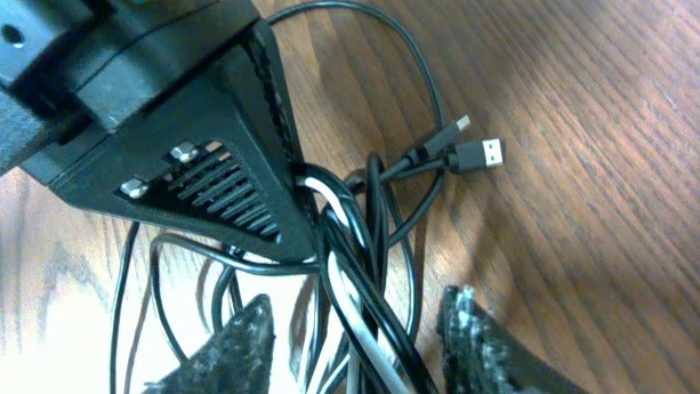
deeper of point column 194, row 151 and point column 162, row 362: point column 162, row 362
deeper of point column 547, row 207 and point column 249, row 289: point column 249, row 289
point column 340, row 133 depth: 21.6 centimeters
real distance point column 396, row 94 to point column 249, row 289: 13.9 centimeters
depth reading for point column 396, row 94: 21.1 centimeters
